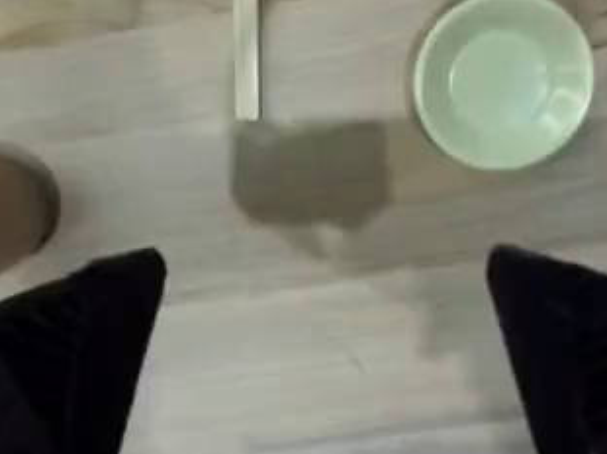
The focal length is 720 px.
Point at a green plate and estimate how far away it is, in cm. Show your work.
Position in the image: (504, 61)
Edge pixels: (414, 80), (592, 80)
Apparent size = 592 - 414 = 178 px
True size ≈ 7.8 cm
Distance from the camera = focal length * true size / apparent size = 720 * 7.8 / 178 = 31.6 cm
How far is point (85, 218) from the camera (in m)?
0.358
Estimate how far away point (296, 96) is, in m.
0.337
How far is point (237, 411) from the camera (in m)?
0.379
